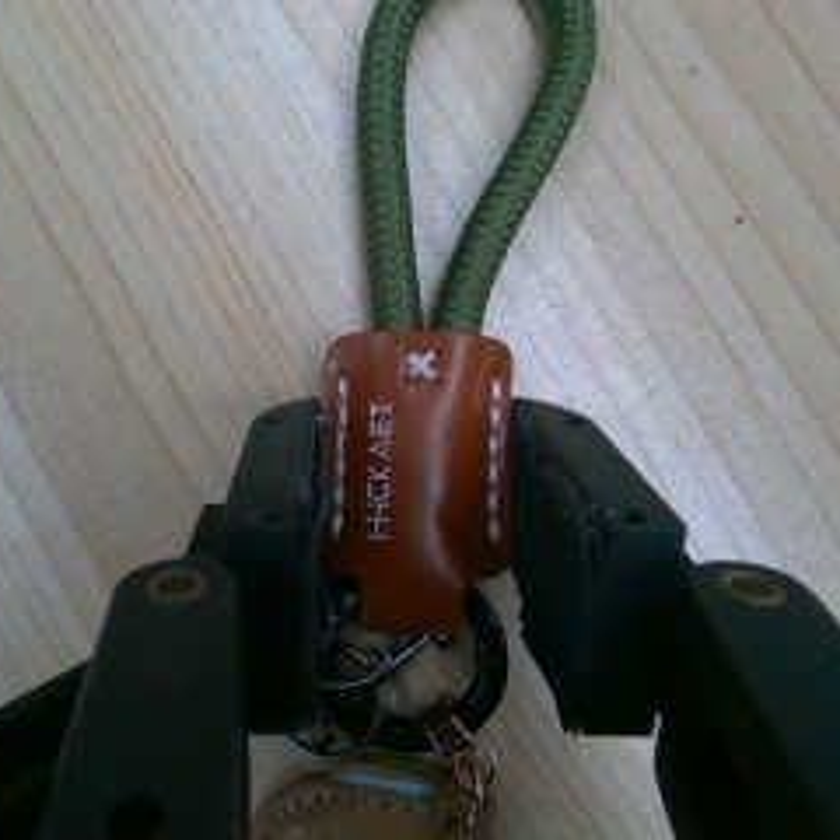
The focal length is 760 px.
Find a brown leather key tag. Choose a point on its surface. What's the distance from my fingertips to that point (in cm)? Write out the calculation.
Where the fingertips would meet: at (412, 463), depth ≈ 11.2 cm
Brown leather key tag: at (418, 383), depth ≈ 8.5 cm
Ahead = object depth − fingertip depth = 8.5 − 11.2 = -2.7 cm
Right of the fingertips ≈ -0.1 cm
Down from the fingertips ≈ -1.1 cm
Distance = √(ahead² + right² + down²) = √((-2.7)² + (-0.1)² + (-1.1)²) = 2.9 cm
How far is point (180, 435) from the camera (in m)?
0.112
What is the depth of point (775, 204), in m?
0.115
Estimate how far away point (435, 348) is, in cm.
8.5
